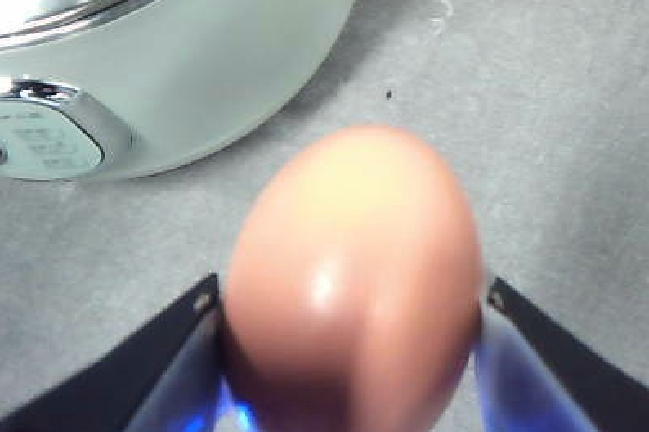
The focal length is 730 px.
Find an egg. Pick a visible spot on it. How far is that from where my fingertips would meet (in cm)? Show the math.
Where the fingertips would meet: at (349, 292), depth ≈ 13.4 cm
Egg: at (353, 283), depth ≈ 10.3 cm
Ahead = object depth − fingertip depth = 10.3 − 13.4 = -3.1 cm
Right of the fingertips ≈ 0.1 cm
Down from the fingertips ≈ -0.7 cm
Straight-line distance = √(ahead² + right² + down²) = √((-3.1)² + 0.1² + (-0.7)²) = 3.2 cm
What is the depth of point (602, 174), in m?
0.34
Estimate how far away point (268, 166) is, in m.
0.36
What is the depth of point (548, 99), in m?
0.36
